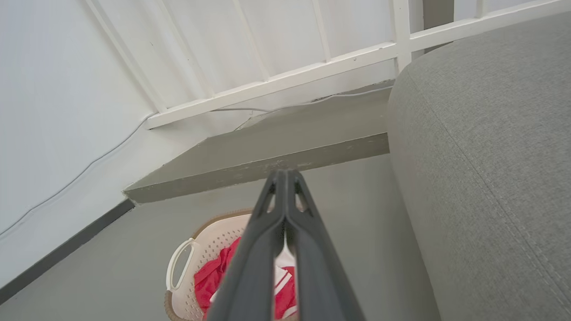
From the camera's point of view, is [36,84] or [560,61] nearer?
[560,61]

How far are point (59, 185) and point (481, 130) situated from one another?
109.8cm

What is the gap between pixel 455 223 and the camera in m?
0.263

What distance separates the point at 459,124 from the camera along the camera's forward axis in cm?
30.2

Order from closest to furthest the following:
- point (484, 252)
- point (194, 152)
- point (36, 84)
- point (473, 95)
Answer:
point (484, 252)
point (473, 95)
point (36, 84)
point (194, 152)

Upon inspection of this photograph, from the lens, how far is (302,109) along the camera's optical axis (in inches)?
40.09

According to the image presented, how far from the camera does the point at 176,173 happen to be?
3.092ft

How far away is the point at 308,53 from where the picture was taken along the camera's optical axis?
1.000 metres

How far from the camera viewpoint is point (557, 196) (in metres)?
0.192

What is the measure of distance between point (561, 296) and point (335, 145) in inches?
24.83

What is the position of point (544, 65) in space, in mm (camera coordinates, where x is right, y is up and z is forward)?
(286, 105, 286)

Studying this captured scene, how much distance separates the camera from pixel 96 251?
0.854 m

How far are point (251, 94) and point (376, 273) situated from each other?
1.987 ft

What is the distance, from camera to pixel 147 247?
0.792m

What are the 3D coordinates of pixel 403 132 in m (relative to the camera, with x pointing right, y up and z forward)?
(0.188, 0.045, 0.425)

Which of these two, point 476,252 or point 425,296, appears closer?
point 476,252

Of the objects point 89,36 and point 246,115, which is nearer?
point 89,36

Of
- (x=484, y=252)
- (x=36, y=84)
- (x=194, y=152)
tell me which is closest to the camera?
(x=484, y=252)

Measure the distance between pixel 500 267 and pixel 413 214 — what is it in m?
0.219

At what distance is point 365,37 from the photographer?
0.957 meters

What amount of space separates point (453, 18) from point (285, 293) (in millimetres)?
955

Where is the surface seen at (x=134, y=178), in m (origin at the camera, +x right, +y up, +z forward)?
(-0.565, -0.067, 0.972)

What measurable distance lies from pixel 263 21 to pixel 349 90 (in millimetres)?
409
